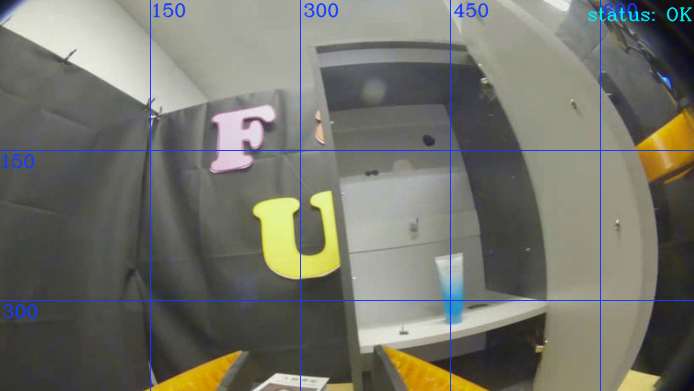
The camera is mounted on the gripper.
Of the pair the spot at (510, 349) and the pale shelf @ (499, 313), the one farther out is the spot at (510, 349).
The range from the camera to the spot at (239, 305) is 83.1 centimeters.
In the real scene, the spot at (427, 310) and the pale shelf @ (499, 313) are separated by 19.9 centimeters, point to point.
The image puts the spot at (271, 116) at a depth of 112.4 centimeters.
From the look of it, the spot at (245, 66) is 227.3 centimeters from the camera.
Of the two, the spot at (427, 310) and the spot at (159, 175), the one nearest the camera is the spot at (427, 310).
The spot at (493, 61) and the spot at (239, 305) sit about 111.4 centimeters from each other.
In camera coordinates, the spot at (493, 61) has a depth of 47.0 centimeters.
